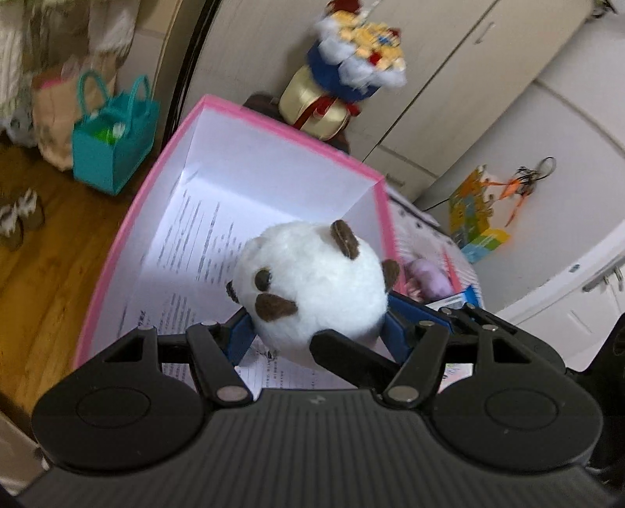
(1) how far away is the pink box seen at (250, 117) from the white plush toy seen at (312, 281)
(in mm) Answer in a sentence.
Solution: The distance of the white plush toy seen at (312, 281) from the pink box seen at (250, 117) is about 186 millimetres.
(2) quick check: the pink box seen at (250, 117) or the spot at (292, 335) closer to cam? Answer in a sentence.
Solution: Between the pink box seen at (250, 117) and the spot at (292, 335), the one more in the foreground is the spot at (292, 335).
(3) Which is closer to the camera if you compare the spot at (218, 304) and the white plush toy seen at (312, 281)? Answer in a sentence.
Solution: Between the spot at (218, 304) and the white plush toy seen at (312, 281), the lens is nearest to the white plush toy seen at (312, 281).
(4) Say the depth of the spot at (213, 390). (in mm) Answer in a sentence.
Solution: In camera coordinates, the spot at (213, 390) has a depth of 60 millimetres.
